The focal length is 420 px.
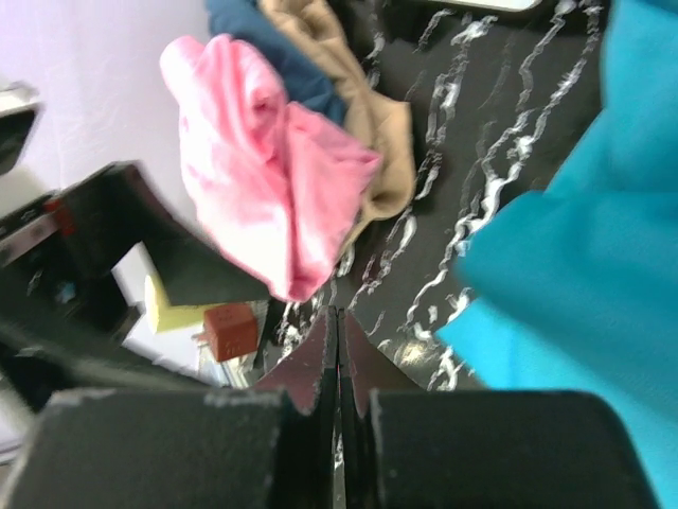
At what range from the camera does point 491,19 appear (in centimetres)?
24.3

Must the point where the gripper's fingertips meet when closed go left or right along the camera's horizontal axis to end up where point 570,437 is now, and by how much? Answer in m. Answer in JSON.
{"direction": "right", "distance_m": 0.019}

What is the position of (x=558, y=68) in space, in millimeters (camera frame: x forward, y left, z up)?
(214, -113, 99)

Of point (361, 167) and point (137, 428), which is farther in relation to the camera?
point (361, 167)

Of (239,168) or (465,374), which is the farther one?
(239,168)

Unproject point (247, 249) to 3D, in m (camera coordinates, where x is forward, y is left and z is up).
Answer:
(0.388, 0.090, 0.009)

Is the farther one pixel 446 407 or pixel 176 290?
pixel 176 290

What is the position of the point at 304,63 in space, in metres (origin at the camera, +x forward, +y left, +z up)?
(0.340, 0.032, 0.161)

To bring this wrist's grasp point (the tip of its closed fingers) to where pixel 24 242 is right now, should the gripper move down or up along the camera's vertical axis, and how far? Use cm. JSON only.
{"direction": "up", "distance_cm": 2.7}

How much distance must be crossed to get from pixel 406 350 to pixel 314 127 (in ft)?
0.615

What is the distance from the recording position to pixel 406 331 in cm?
33.4

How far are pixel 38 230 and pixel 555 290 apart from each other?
22.6cm

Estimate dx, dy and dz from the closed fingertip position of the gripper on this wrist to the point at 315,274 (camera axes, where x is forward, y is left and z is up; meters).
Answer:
(0.237, 0.024, 0.005)

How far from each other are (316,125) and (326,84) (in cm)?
5.5

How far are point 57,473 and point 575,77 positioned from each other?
250 millimetres

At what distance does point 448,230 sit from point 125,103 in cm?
44.7

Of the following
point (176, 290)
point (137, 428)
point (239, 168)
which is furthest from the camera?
point (239, 168)

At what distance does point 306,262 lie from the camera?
37.2 cm

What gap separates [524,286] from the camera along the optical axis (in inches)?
5.28

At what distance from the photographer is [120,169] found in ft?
0.784

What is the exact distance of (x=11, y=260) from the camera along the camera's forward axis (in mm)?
181

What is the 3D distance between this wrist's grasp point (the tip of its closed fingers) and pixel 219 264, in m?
0.138

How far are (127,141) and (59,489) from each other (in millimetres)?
599

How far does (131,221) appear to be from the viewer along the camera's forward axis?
252 millimetres

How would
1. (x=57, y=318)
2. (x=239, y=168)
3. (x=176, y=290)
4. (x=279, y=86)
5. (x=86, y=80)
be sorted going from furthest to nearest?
(x=86, y=80) → (x=239, y=168) → (x=279, y=86) → (x=176, y=290) → (x=57, y=318)

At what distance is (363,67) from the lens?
0.342 meters

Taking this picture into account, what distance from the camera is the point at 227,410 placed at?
0.035m
